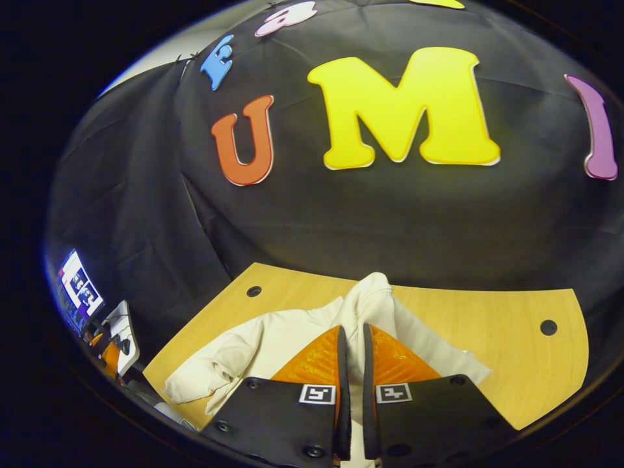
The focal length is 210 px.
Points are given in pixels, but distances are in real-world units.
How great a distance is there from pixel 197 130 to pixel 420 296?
1053 mm

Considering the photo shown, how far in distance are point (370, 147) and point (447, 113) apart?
19.3 cm

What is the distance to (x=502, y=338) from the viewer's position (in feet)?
0.797

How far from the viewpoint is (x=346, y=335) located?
0.136 metres

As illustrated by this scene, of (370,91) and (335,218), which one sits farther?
(335,218)

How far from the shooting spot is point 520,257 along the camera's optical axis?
0.314 meters

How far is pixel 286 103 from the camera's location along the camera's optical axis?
17.88 inches

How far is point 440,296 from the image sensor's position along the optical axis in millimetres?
433

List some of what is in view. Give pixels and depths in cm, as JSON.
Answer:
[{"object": "wooden table", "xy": [490, 312], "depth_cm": 32.0}]

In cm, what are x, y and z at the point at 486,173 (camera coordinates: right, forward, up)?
(34.2, 29.2, 14.6)

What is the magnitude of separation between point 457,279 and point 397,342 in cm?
49.6

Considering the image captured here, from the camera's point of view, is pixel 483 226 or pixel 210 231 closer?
pixel 483 226

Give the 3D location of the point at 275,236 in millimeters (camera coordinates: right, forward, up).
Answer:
(-129, 731, -11)

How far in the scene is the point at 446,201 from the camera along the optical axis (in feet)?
1.231

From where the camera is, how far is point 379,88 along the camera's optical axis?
0.323 m

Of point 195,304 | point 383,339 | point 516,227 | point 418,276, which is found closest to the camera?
point 383,339

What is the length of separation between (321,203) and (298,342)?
1.323ft

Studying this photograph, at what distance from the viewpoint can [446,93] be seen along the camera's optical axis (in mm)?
253
